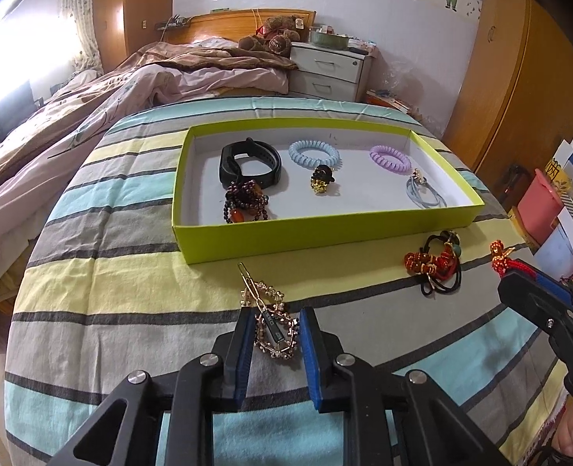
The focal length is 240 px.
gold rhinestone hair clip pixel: column 270, row 322
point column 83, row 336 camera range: 9.8 cm
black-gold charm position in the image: column 322, row 180
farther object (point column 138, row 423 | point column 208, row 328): point column 208, row 328
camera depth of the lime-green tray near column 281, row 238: 14.6 cm
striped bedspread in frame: yes
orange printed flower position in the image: no orange printed flower in this image
